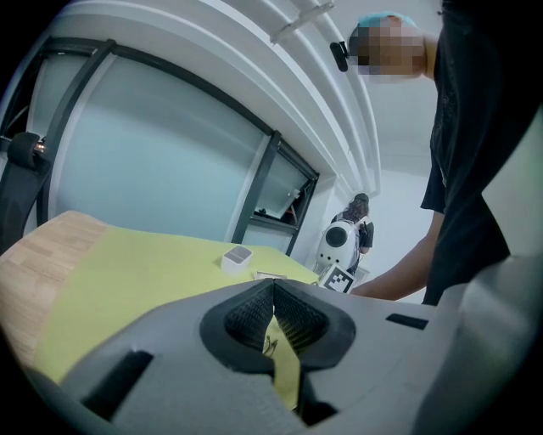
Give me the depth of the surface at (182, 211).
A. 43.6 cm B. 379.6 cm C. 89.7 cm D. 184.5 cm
C.
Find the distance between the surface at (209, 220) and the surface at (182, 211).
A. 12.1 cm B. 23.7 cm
B.
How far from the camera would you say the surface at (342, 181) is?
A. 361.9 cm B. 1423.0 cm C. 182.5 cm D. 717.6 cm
C.
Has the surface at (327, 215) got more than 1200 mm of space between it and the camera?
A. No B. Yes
B.
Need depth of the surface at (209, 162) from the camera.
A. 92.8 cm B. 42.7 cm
A.
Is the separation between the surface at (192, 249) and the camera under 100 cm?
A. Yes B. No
A.
